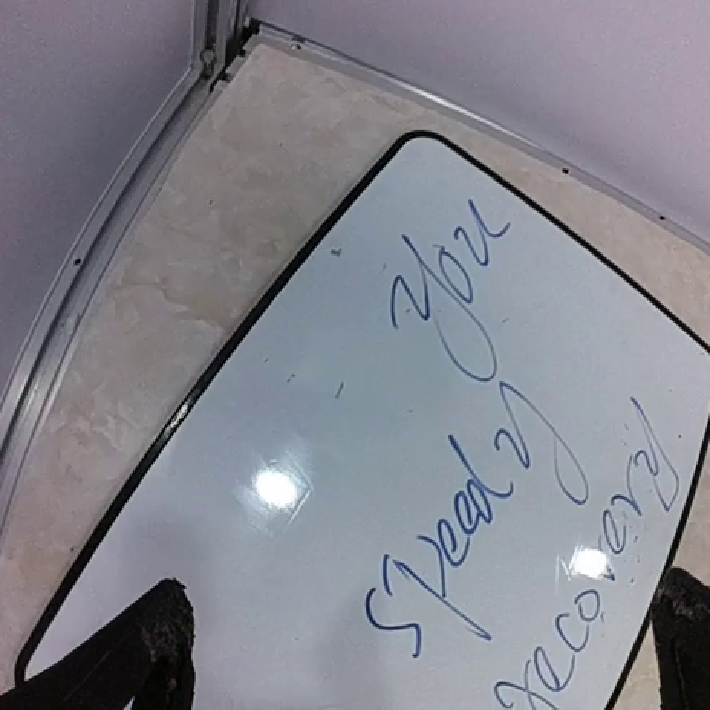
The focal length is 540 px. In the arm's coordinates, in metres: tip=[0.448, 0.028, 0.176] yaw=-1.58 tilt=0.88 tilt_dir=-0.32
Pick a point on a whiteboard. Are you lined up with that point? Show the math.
Whiteboard: at (415, 499)
Spot straight below the gripper: (304, 569)
Gap right in the image ≈ 0.057 m
Gap up in the image ≈ 0.036 m
Image right, in the arm's axes = (cos(yaw), sin(yaw)) = (cos(-1.58), sin(-1.58)) = (-0.009, -1.000)
Image up, in the arm's axes = (-sin(yaw), cos(yaw)) = (1.000, -0.009)
Move = gap right × image right + gap up × image up = 0.057 × (-0.009, -1.000) + 0.036 × (1.000, -0.009) = (0.035, -0.057) m
Goal = tip + move = (0.448, 0.028) + (0.035, -0.057) = (0.483, -0.029) m
Length of the move = √(0.035² + (-0.057)²) = 0.067 m
Lined up (within 0.02 m)? 0.067 ≥ 0.02, so no
